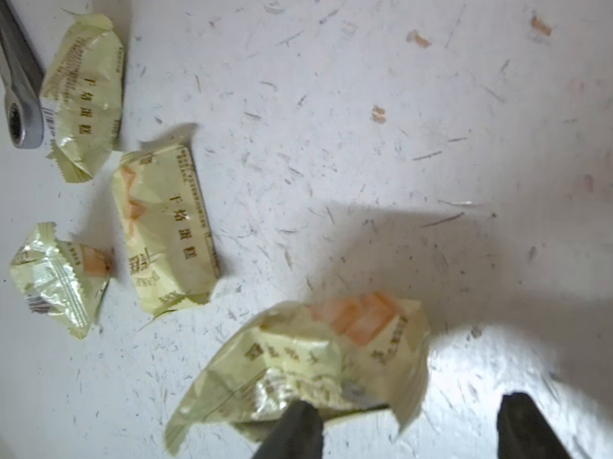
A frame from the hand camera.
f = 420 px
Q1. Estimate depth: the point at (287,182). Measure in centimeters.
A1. Approximately 15.1 cm.

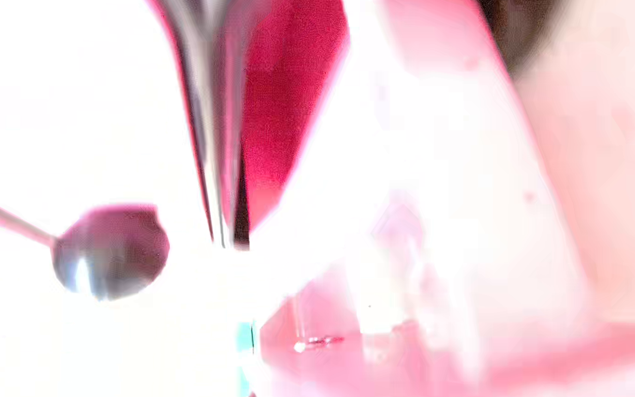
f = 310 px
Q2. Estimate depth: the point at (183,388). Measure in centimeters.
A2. Approximately 53.1 cm.

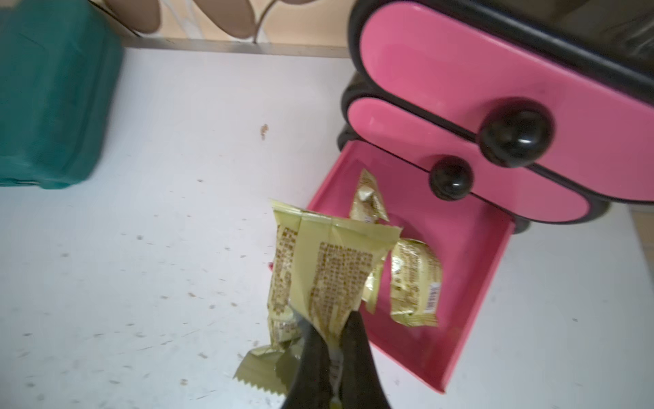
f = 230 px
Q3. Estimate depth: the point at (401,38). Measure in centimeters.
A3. Approximately 11.7 cm.

